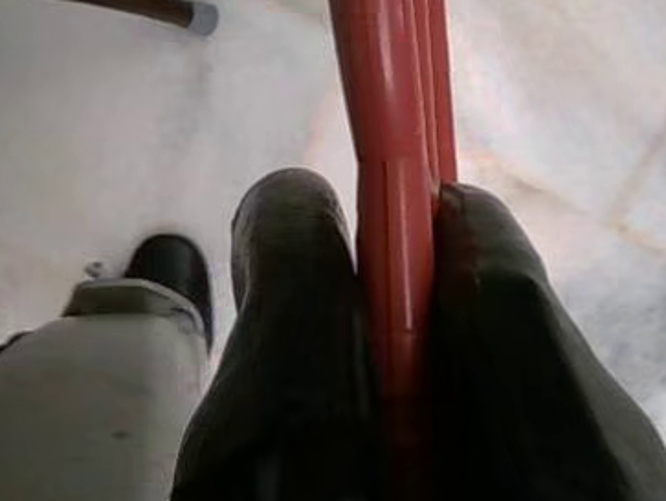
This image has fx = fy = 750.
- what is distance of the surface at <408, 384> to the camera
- 7.0 cm
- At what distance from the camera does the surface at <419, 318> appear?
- 7.2 cm
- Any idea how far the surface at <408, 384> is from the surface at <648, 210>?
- 63.8 cm
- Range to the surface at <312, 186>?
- 9.1 cm
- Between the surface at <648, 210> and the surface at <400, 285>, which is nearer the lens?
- the surface at <400, 285>
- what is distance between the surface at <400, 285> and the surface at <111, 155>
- 53.6 cm
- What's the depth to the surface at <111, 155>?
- 57.0 cm
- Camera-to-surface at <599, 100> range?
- 63.1 cm
